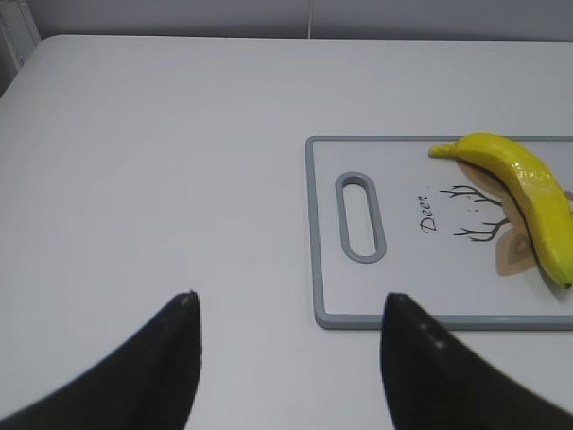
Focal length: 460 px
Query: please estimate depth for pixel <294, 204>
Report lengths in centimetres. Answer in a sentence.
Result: The depth of pixel <294, 204> is 45.7cm.
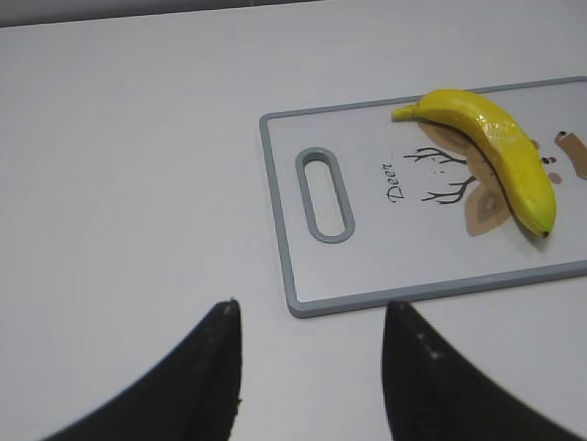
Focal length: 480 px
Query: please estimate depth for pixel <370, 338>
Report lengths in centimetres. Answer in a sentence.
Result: The depth of pixel <370, 338> is 35.7cm.
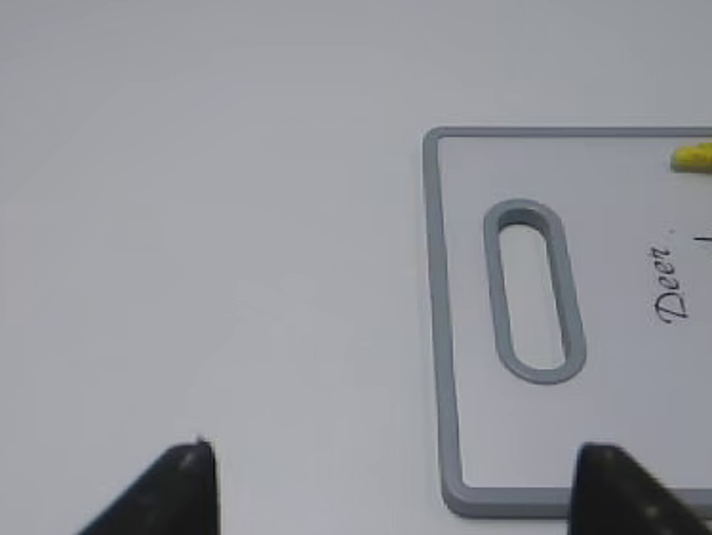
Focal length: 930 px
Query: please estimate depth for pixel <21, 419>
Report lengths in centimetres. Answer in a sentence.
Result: The depth of pixel <21, 419> is 40.3cm.
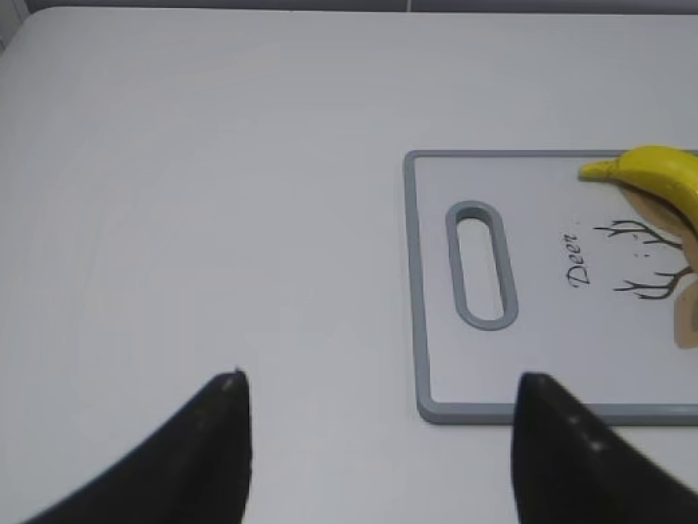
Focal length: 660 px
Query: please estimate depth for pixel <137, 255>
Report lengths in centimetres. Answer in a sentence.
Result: The depth of pixel <137, 255> is 45.9cm.
